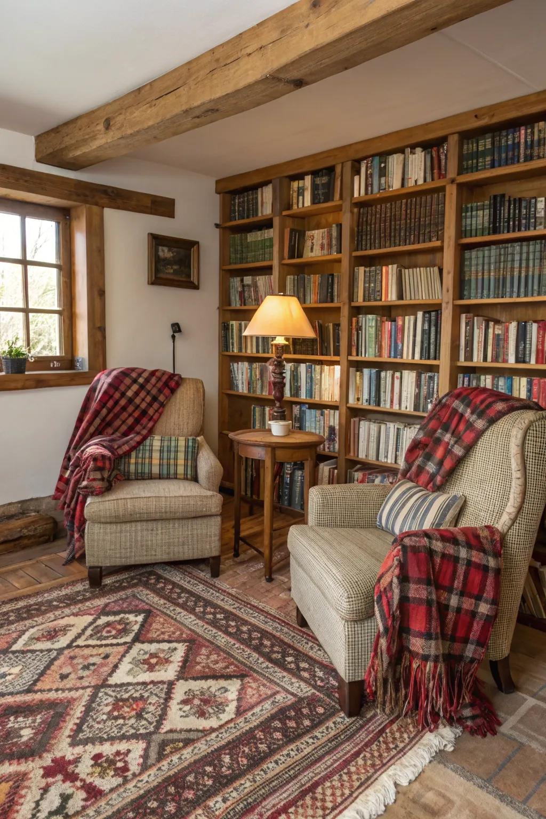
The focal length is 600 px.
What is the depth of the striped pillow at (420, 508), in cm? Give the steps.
Opposite edges: (380, 508), (461, 508)
Real size ≈ 30.1 cm
Apparent size = 461 - 380 = 81 px
Distance from the camera = focal length · real size / apparent size = 600 · 30.1 / 81 = 223.0 cm
